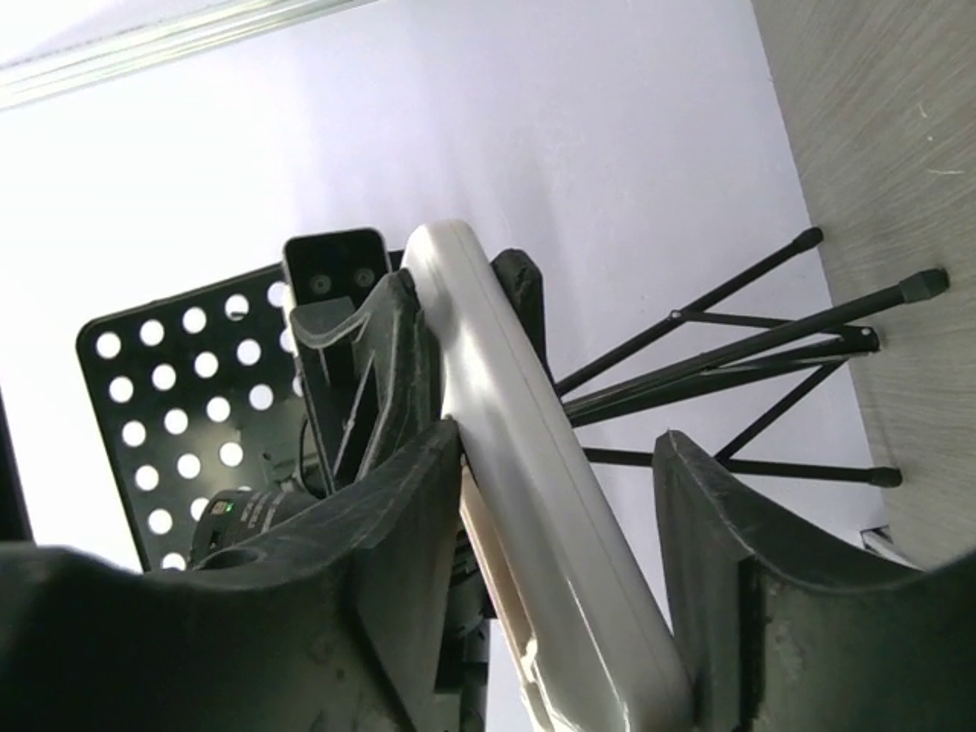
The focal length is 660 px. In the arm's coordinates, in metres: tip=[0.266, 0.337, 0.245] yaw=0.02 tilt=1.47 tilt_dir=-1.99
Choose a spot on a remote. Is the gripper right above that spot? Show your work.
Remote: at (531, 458)
Spot straight below the gripper: right of the image
Gap right in the image ≈ -0.011 m
Gap up in the image ≈ 0.021 m
Image right, in the arm's axes = (cos(yaw), sin(yaw)) = (cos(0.02), sin(0.02)) = (1.000, 0.020)
Image up, in the arm's axes = (-sin(yaw), cos(yaw)) = (-0.020, 1.000)
Move = gap right * image right + gap up * image up = -0.011 * (1.000, 0.020) + 0.021 * (-0.020, 1.000) = (-0.011, 0.021) m
Target = tip + move = (0.266, 0.337) + (-0.011, 0.021) = (0.255, 0.358) m
Distance to move = sqrt((-0.011)^2 + 0.021^2) = 0.024 m
Lined up (within 0.02 m)? 0.024 >= 0.02, so no
